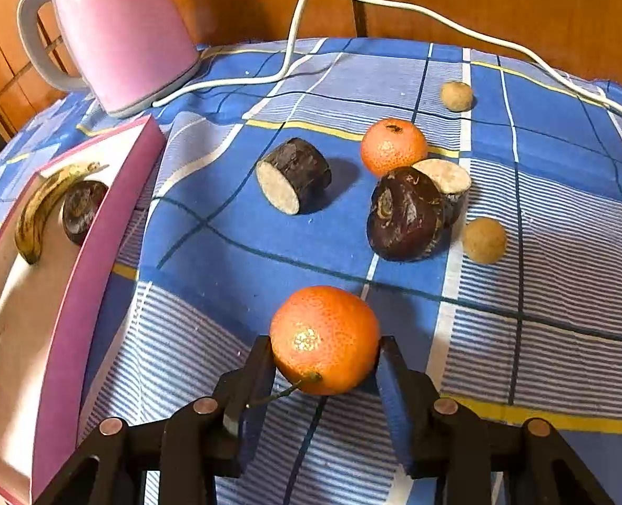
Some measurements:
Operator: What's nearer the camera in this picture, the spot at pixel (192, 150) or the spot at pixel (220, 10)?
Robot: The spot at pixel (192, 150).
Operator: Give a pixel on an orange, and its distance along the optical axis in centimeters. Don't guess: give "n/a" if it isn't shown.
Robot: (325, 338), 10.1 centimetres
